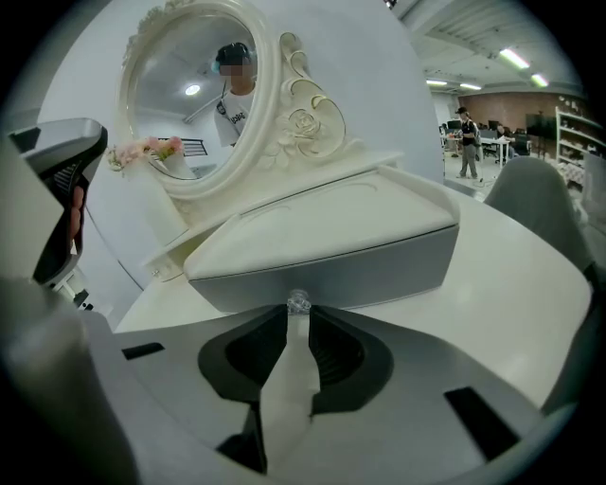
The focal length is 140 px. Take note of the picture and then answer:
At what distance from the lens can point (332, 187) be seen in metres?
0.189

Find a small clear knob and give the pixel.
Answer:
(298, 303)

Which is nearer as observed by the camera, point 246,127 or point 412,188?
point 412,188

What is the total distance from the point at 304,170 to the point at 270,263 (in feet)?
0.906

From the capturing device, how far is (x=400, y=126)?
26.4 centimetres

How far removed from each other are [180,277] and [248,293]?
1.188 ft

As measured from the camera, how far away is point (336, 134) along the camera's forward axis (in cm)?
26.4

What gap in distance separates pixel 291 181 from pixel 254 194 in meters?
0.099

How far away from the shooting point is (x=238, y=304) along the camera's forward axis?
14.3 cm

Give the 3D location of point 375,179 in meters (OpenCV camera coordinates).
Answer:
(0.087, -0.071, 0.154)

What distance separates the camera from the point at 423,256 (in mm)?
78

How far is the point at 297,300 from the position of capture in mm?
114

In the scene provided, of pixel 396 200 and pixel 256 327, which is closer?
pixel 256 327

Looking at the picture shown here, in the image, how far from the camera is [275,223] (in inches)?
6.07

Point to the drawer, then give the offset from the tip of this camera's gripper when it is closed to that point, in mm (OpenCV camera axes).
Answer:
[379, 260], offset (56, -39, -23)

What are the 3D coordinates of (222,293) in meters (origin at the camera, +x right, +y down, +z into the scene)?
(-0.081, 0.055, 0.129)

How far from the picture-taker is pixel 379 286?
0.318 feet

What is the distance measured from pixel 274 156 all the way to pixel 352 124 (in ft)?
0.628

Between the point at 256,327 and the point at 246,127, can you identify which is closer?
the point at 256,327
